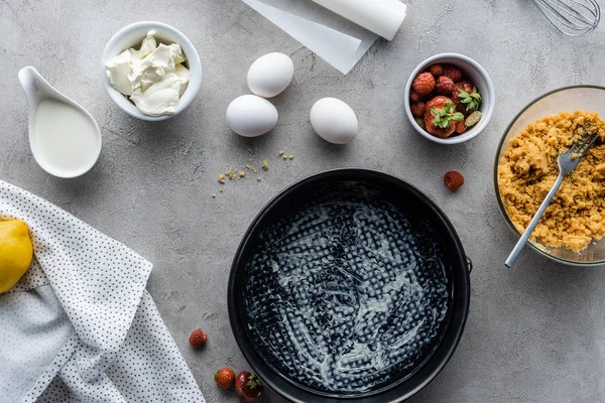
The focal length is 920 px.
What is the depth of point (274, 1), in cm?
110.5
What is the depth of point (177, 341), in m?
1.111
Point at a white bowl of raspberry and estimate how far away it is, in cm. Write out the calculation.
Pixel: (450, 99)
Opposite edges: (436, 142), (463, 55)
Apparent span = √((463 - 436)² + (142 - 55)²) = 91 px
Real span ≈ 10.5 cm
Depth = focal length · real span / apparent span = 920 · 10.5 / 91 = 106.2 cm
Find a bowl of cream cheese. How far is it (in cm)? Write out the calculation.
Pixel: (150, 71)
Opposite edges: (108, 42), (193, 99)
Apparent span = √((193 - 108)² + (99 - 42)²) = 102 px
Real span ≈ 11.4 cm
Depth = focal length · real span / apparent span = 920 · 11.4 / 102 = 102.8 cm
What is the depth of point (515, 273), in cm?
112.2
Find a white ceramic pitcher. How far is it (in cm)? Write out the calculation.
Pixel: (58, 129)
Opposite edges: (25, 68), (83, 173)
Apparent span = √((83 - 25)² + (173 - 68)²) = 120 px
Real span ≈ 14.0 cm
Depth = focal length · real span / apparent span = 920 · 14.0 / 120 = 107.3 cm
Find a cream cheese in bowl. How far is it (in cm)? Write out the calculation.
Pixel: (150, 76)
Opposite edges: (111, 58), (184, 91)
Apparent span = √((184 - 111)² + (91 - 58)²) = 80 px
Real span ≈ 8.9 cm
Depth = focal length · real span / apparent span = 920 · 8.9 / 80 = 102.3 cm
